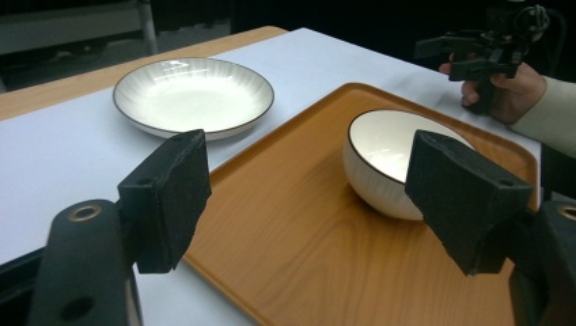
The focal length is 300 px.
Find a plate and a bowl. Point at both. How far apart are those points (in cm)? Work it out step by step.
Plate: pixel (181, 95), depth ≈ 38.2 cm
Bowl: pixel (382, 129), depth ≈ 29.8 cm
Offset across the image ≈ 24.0 cm
Depth offset = 38.2 - 29.8 = 8.4 cm
Total distance = √(offset across the image² + depth offset²) = √(24.0² + 8.4²) = 25.4 cm
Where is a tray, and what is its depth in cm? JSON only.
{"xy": [314, 261], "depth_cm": 22.6}
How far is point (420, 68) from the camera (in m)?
0.588
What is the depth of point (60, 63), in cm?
169.2
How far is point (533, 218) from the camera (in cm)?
6.9
